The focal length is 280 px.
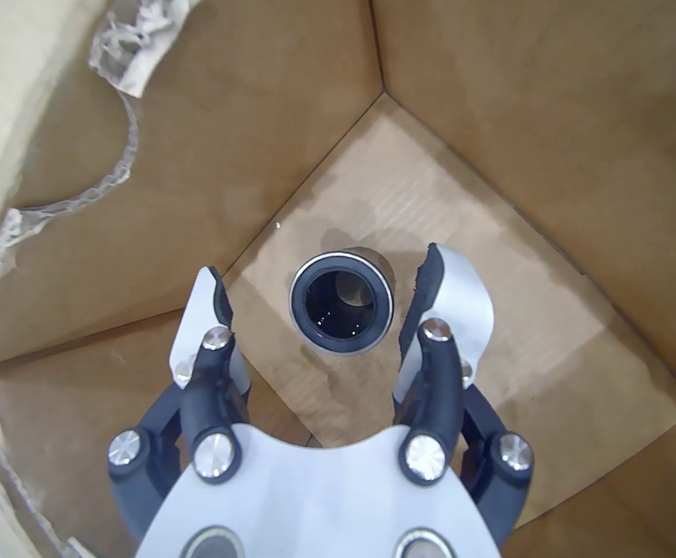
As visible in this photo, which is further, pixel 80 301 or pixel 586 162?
pixel 80 301

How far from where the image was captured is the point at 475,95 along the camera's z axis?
0.109 metres

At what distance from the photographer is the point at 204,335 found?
0.288 ft

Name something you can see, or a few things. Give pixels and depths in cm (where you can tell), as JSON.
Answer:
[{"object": "box floor", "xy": [494, 327]}, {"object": "box walls", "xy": [524, 112], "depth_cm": 9.3}, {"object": "black inner ring", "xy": [342, 305]}]

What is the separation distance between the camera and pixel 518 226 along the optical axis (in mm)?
171

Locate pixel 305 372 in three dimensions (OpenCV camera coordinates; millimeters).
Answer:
(-27, 73, 221)

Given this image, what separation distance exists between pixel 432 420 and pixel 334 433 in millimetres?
178

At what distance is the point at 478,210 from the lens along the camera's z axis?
0.176m

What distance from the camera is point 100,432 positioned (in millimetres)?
124

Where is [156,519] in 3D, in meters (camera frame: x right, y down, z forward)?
(-0.034, 0.046, 0.050)

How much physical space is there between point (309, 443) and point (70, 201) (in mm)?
210

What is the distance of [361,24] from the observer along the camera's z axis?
0.373ft

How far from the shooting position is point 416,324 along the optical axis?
91mm

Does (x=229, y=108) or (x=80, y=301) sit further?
(x=80, y=301)

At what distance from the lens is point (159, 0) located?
0.057 m

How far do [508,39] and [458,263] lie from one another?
0.224ft

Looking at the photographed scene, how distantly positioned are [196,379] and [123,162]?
7.5cm

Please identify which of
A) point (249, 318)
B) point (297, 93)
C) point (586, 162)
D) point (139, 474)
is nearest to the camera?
point (139, 474)
